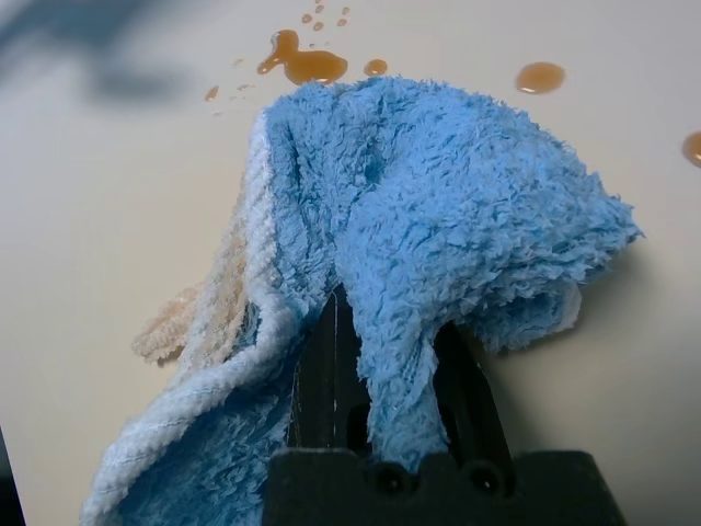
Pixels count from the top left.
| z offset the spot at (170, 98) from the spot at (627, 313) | 11.0 cm |
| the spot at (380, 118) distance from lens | 11.2 cm |
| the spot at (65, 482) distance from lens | 13.4 cm |
